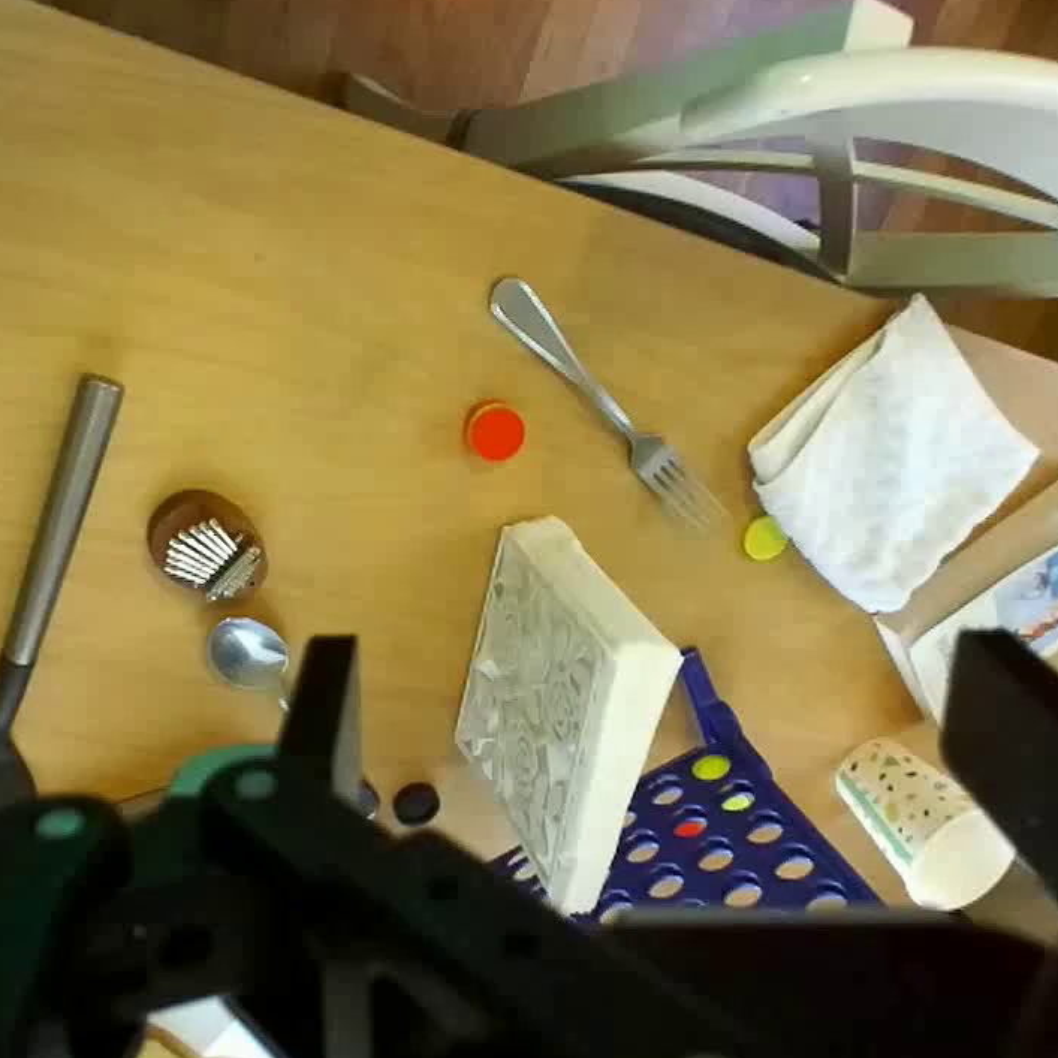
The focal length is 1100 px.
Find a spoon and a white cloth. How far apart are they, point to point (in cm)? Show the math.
Spoon: at (243, 642), depth ≈ 62.6 cm
White cloth: at (895, 455), depth ≈ 70.1 cm
Gap in the image plane ≈ 41.7 cm
Depth gap = 70.1 - 62.6 = 7.5 cm
Total distance = sqrt(gap in the image plane^2 + depth gap^2) = sqrt(41.7^2 + 7.5^2) = 42.4 cm
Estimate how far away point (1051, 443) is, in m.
0.771
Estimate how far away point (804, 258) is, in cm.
77.4
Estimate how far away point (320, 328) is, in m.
0.587
